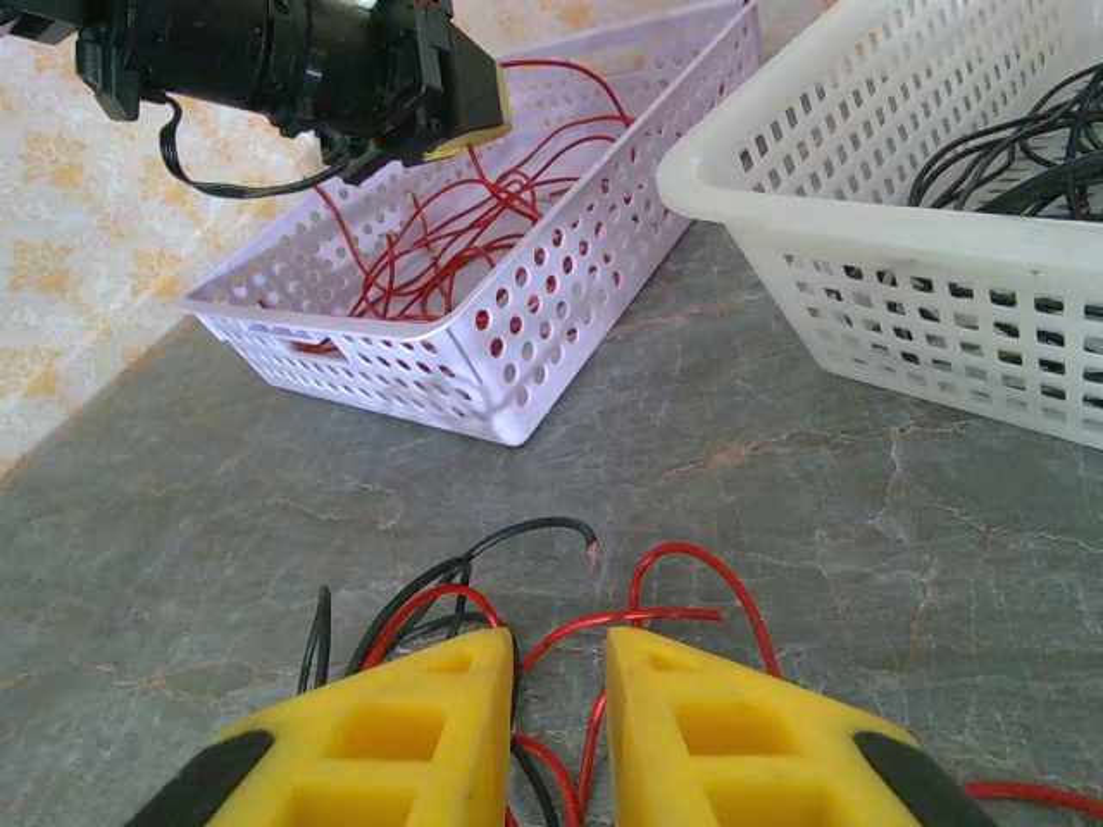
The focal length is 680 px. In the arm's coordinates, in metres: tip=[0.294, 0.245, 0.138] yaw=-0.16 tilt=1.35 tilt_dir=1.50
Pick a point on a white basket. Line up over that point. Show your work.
White basket: at (971, 310)
Going straight down, the gripper lands: below the picture
Offset right in the picture: about 0.100 m
Offset up in the picture: about 0.108 m
Picture right, in the arm's axes = (cos(yaw), sin(yaw)) = (cos(-0.16), sin(-0.16)) = (0.987, -0.159)
Picture up, in the arm's axes = (-sin(yaw), cos(yaw)) = (0.159, 0.987)
Move = offset right * picture right + offset up * picture up = 0.100 * (0.987, -0.159) + 0.108 * (0.159, 0.987) = (0.116, 0.091) m
Target = tip + move = (0.294, 0.245) + (0.116, 0.091) = (0.410, 0.336) m
Length of the move = sqrt(0.116^2 + 0.091^2) = 0.147 m
Lined up before moving (within 0.02 m)? 0.147 >= 0.02, so no
